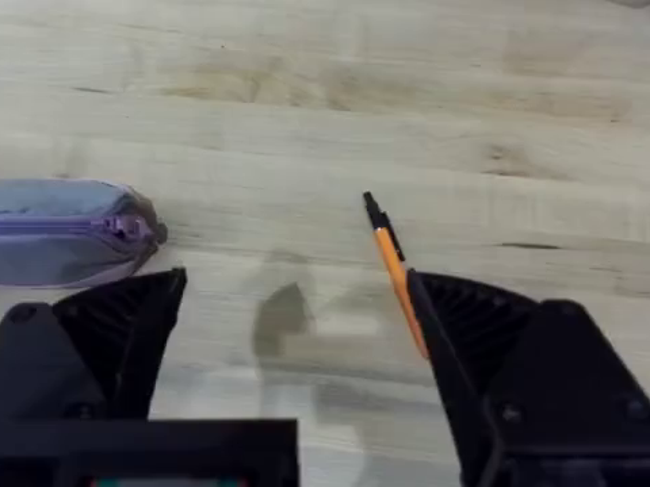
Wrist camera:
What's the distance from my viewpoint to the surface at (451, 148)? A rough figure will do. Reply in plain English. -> The depth at the surface at (451, 148) is 17 inches.
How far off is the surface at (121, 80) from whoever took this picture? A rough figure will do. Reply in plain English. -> The camera is separated from the surface at (121, 80) by 17 inches.
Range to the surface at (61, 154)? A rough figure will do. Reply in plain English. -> In camera coordinates, the surface at (61, 154) has a depth of 17 inches.
